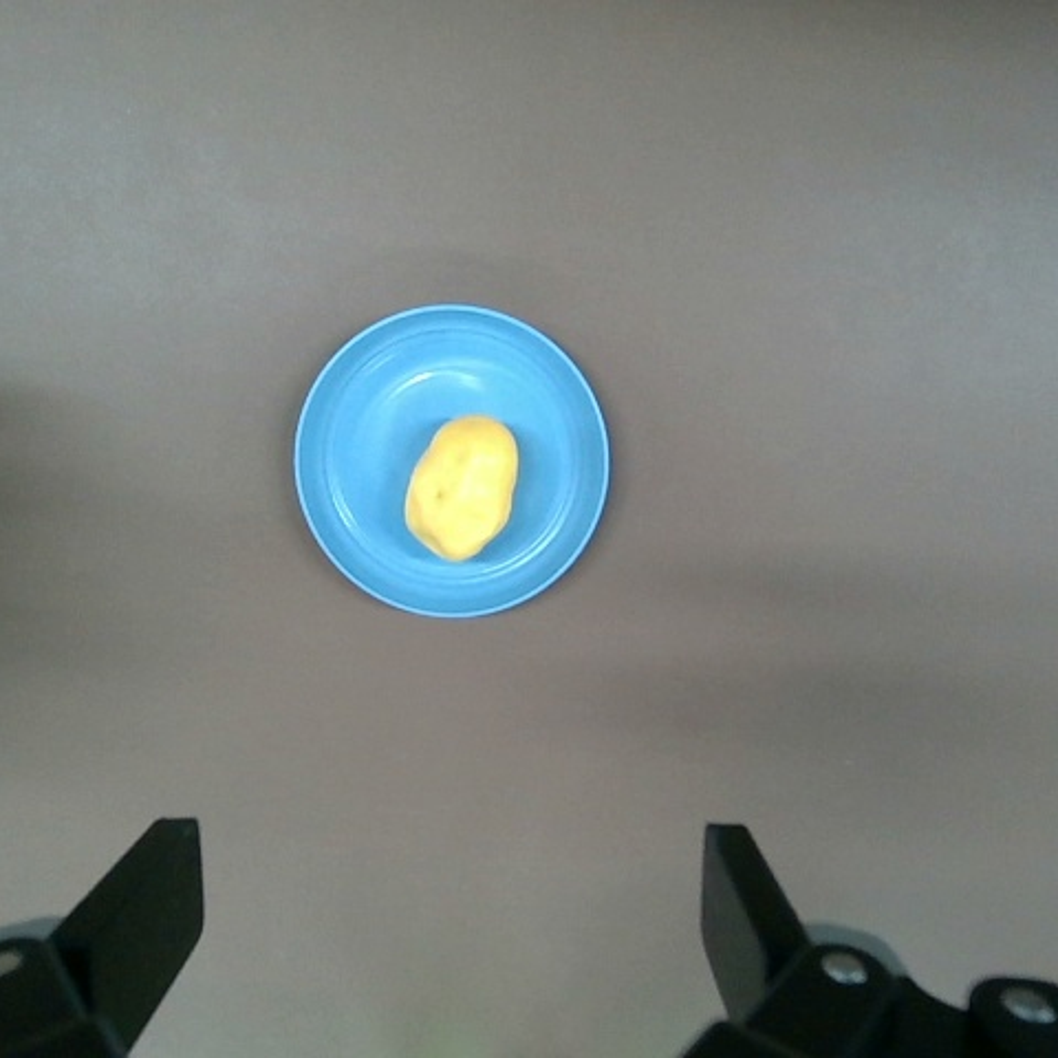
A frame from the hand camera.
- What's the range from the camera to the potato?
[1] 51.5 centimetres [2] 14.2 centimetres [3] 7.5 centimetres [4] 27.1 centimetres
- 1
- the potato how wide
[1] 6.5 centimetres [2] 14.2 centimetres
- 1
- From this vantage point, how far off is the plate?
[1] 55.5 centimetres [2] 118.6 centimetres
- 1
